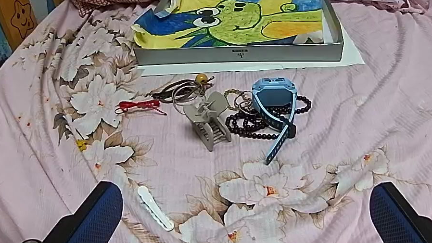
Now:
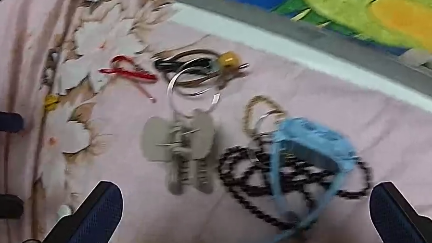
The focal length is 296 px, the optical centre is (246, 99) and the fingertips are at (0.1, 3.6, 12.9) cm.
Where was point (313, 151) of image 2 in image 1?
[278, 90]
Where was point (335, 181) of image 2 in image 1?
[292, 106]
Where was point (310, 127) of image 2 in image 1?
[269, 80]
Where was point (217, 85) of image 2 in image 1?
[200, 94]
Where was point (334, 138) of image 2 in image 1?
[284, 80]
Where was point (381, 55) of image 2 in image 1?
[282, 45]
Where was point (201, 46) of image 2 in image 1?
[177, 80]
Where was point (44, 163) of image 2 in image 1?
[102, 178]
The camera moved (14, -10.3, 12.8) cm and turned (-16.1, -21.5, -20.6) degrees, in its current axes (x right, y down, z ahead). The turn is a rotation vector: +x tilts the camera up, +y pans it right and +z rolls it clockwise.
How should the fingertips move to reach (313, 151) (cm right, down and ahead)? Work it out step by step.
Match in image 1: (278, 90)
Lens distortion: small
Corrected for the turn = (278, 90) rotated by (16.1, 21.5, 20.6) degrees = (422, 35)
Parallax in y = 35 − 151 = -116 px
Pixels from centre = 35 − 99 = -64 px
Depth = (focal length × move down − pixels from centre × move ahead) / parallax = (296 × (-10.3) − (-64) × 12.8) / (-116) = (-3048.8 − (-819.2)) / (-116) = -2229.6 / (-116) = 19.2 cm
Right of the camera ≈ 4.5 cm
Down from the camera ≈ 3.5 cm
Offset = (right, down, depth) − fingertips = (4.5, 3.5, 19.2) − (0.1, 3.6, 12.9) = (4.4, -0.1, 6.3) cm
Between the fingers? no
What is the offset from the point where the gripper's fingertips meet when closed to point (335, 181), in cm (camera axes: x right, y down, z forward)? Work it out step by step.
Match in image 1: (292, 106)
Lens distortion: small
Corrected for the turn = (292, 106) rotated by (16.1, 21.5, 20.6) degrees = (430, 58)
Parallax in y = 58 − 181 = -123 px
Pixels from centre = 58 − 99 = -41 px
Depth = (focal length × move down − pixels from centre × move ahead) / parallax = (296 × (-10.3) − (-41) × 12.8) / (-123) = (-3048.8 − (-524.8)) / (-123) = -2524 / (-123) = 20.5 cm
Right of the camera ≈ 6.5 cm
Down from the camera ≈ 6.0 cm
Offset = (right, down, depth) − fingertips = (6.5, 6.0, 20.5) − (0.1, 3.6, 12.9) = (6.4, 2.4, 7.6) cm
Between the fingers? no
